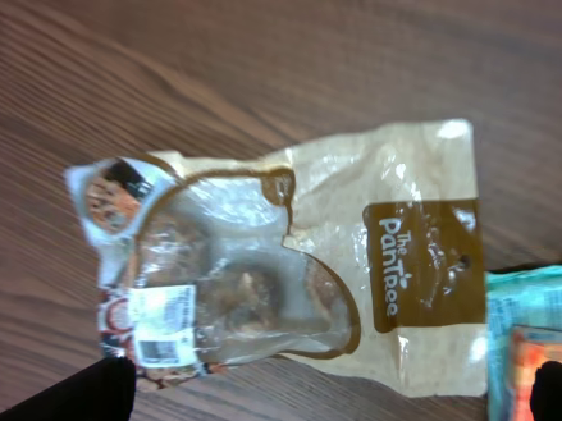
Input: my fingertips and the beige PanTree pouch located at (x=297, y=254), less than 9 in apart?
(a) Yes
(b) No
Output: (a) Yes
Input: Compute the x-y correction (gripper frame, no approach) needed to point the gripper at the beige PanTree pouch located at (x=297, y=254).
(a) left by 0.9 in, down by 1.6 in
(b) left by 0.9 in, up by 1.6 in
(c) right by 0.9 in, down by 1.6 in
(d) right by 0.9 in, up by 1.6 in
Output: (a) left by 0.9 in, down by 1.6 in
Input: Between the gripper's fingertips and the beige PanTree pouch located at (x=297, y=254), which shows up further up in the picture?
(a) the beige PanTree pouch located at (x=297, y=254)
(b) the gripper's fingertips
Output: (a) the beige PanTree pouch located at (x=297, y=254)
